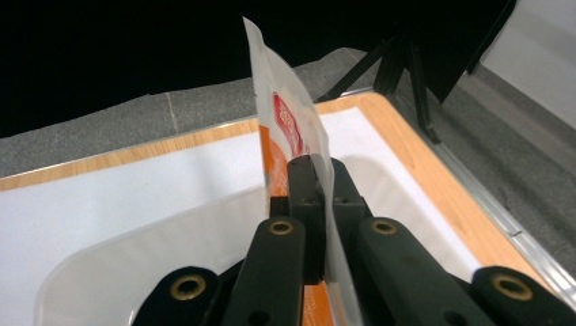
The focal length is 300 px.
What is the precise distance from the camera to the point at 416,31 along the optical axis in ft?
3.894

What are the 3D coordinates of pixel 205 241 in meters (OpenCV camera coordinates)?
(-0.062, 0.060, 0.224)

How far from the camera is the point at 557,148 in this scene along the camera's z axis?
124.7cm

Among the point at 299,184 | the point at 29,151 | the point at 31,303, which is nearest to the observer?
the point at 299,184

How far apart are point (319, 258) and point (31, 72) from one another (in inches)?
48.02

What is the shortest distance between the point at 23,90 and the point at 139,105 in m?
0.366

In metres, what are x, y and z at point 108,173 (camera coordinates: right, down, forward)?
(-0.198, 0.012, 0.323)

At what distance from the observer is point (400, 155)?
0.377 metres

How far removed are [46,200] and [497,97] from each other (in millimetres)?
1749

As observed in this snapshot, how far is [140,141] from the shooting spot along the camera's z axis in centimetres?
112.9

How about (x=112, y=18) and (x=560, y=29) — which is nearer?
(x=112, y=18)

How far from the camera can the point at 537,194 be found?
1106mm

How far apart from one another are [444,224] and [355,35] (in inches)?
49.30

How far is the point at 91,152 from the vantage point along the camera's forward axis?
108.7 centimetres

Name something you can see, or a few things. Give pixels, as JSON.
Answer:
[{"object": "pouch", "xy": [290, 129]}]

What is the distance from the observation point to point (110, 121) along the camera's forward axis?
46.30 inches

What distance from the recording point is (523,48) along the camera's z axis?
4.266 ft

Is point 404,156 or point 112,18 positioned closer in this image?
point 404,156
